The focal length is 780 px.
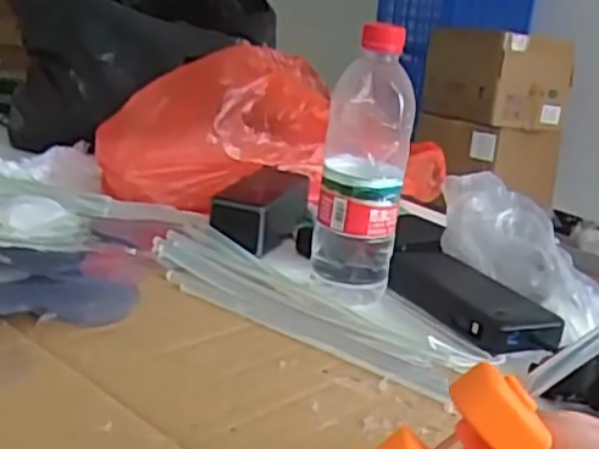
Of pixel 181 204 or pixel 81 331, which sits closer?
pixel 81 331

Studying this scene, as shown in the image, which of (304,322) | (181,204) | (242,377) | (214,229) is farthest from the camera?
(181,204)

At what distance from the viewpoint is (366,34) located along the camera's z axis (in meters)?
0.591

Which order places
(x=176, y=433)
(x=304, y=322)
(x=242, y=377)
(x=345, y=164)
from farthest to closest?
1. (x=345, y=164)
2. (x=304, y=322)
3. (x=242, y=377)
4. (x=176, y=433)

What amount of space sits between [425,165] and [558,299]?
43.4 cm

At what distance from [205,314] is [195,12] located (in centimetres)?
68.1

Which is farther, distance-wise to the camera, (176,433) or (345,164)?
(345,164)

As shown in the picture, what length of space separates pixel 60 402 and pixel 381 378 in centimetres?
18.7

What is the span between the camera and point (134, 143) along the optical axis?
2.730 ft

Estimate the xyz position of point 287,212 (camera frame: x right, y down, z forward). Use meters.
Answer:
(-0.012, -0.012, 0.805)

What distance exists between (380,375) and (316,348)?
5.0cm

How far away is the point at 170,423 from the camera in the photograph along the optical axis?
0.434 metres

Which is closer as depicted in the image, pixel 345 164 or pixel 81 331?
pixel 81 331

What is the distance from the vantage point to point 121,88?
37.28 inches

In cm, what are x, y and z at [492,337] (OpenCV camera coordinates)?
(13.7, 8.0, 55.0)

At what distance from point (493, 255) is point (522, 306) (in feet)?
0.217

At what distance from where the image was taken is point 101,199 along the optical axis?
78.9 centimetres

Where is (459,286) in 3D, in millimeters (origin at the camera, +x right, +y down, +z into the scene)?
(128, 50, 623)

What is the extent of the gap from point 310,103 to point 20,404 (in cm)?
49.7

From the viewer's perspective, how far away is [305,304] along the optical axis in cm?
59.0

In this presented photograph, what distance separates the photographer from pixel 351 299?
63.8cm

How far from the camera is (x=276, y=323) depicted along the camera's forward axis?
560 millimetres

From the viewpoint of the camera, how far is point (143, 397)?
1.512ft
